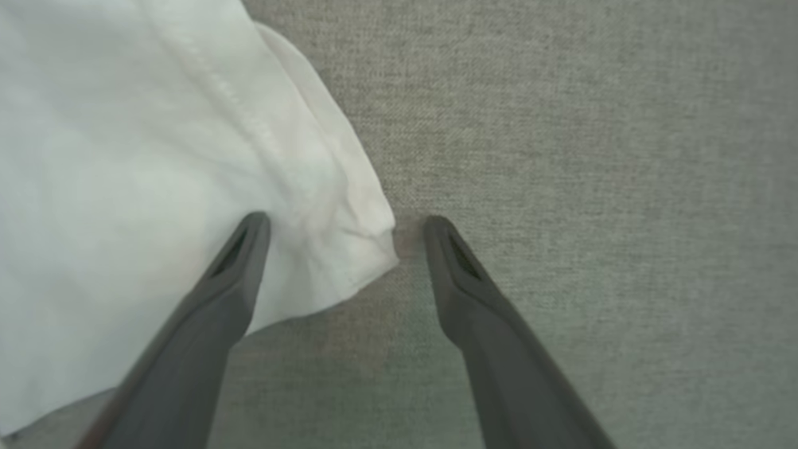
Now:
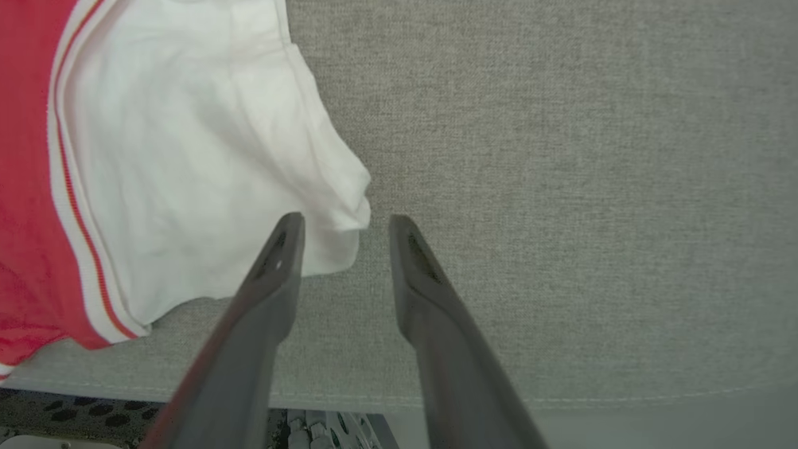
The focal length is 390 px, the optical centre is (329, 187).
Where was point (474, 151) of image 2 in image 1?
[565, 324]
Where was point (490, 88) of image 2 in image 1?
[593, 243]
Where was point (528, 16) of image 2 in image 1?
[647, 146]
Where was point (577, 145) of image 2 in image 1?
[684, 311]
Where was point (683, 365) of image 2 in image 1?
out of view
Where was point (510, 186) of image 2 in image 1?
[603, 365]
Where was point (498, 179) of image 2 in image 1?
[590, 357]
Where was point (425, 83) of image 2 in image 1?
[511, 237]
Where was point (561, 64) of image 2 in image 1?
[679, 210]
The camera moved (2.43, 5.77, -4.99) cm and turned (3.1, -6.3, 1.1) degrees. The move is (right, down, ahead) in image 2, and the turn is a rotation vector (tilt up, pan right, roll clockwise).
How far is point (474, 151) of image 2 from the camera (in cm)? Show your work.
In image 1: (565, 324)
Lens distortion: small
Corrected for the turn = (565, 324) rotated by (-3.1, 6.3, -1.1) degrees = (637, 355)
Disparity in y = 355 - 151 = 204 px
Pixels from centre = 355 - 187 = 168 px
Depth = (focal length * move down - pixels from centre * move ahead) / disparity = (390 * 5.77 - 168 * (-4.99)) / 204 = (2250.3 - (-838.32)) / 204 = 3088.62 / 204 = 15.1 cm
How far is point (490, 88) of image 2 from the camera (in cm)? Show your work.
In image 1: (593, 243)
Lens distortion: small
Corrected for the turn = (593, 243) rotated by (-3.1, 6.3, -1.1) degrees = (665, 265)
Disparity in y = 265 - 88 = 177 px
Pixels from centre = 265 - 187 = 78 px
Depth = (focal length * move down - pixels from centre * move ahead) / disparity = (390 * 5.77 - 78 * (-4.99)) / 177 = (2250.3 - (-389.22)) / 177 = 2639.52 / 177 = 14.9 cm
